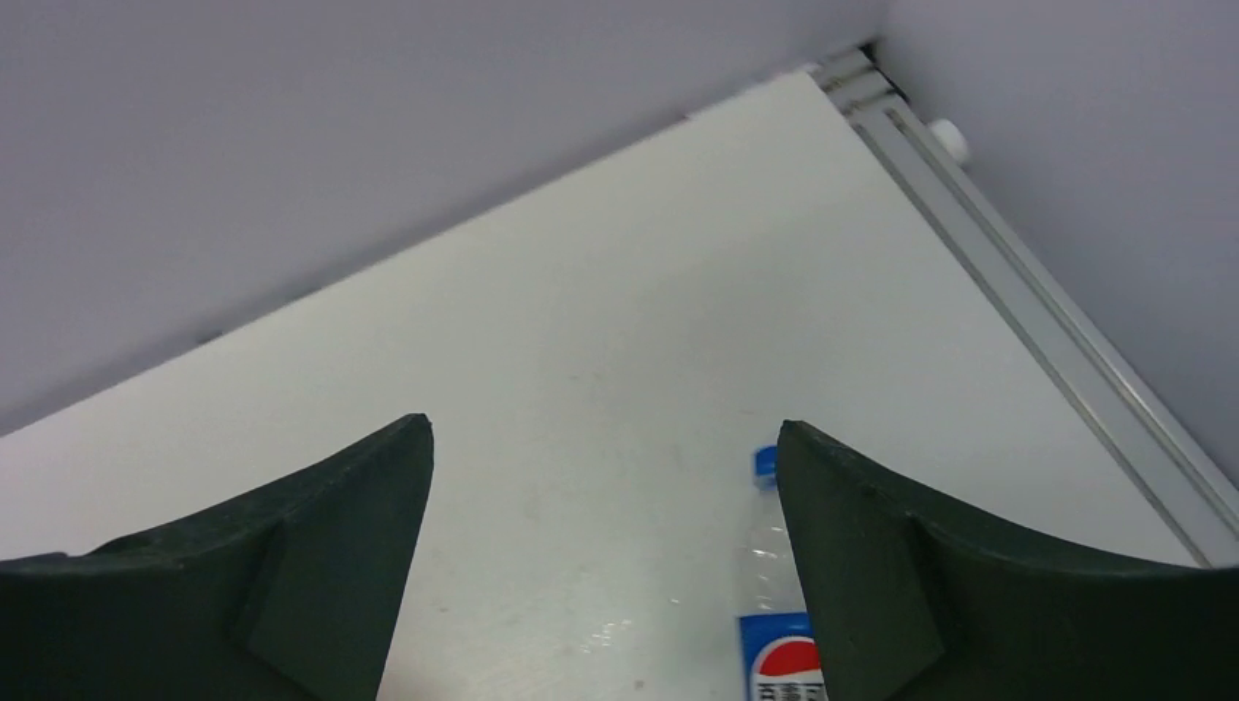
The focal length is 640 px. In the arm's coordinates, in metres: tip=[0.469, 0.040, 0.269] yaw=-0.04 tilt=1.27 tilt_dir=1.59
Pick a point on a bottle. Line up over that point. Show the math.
Bottle: pixel (780, 657)
Going straight down, the gripper lands at: (683, 542)
Offset right in the image: about 0.052 m
Offset up in the image: about -0.062 m
Image right, in the arm's axes = (cos(yaw), sin(yaw)) = (cos(-0.04), sin(-0.04)) = (0.999, -0.040)
Image up, in the arm's axes = (-sin(yaw), cos(yaw)) = (0.040, 0.999)
Move = offset right * image right + offset up * image up = 0.052 * (0.999, -0.040) + (-0.062) * (0.040, 0.999) = (0.049, -0.064) m
Goal = tip + move = (0.469, 0.040) + (0.049, -0.064) = (0.518, -0.024) m
Distance to move = sqrt(0.049^2 + (-0.064)^2) = 0.081 m
Lined up before the move (within 0.02 m)? 0.081 >= 0.02, so no
